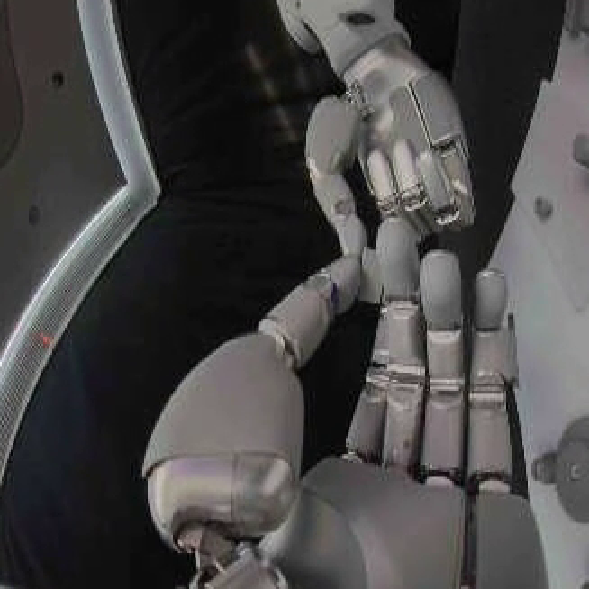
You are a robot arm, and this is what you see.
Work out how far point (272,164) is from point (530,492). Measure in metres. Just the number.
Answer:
1.456
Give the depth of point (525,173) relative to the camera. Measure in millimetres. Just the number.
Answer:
165
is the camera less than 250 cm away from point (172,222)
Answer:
Yep.
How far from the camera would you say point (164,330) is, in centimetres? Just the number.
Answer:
95.4
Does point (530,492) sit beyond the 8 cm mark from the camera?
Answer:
Yep.
